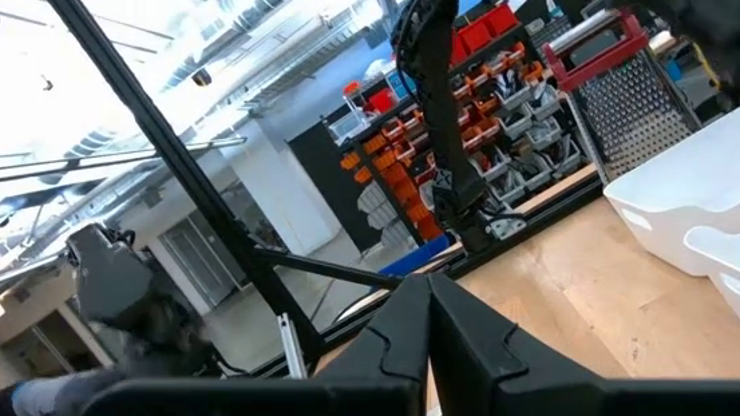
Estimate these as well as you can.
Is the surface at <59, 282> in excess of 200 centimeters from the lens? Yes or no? yes
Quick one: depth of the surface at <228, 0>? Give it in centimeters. 391 centimeters
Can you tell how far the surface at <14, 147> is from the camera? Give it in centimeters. 368 centimeters
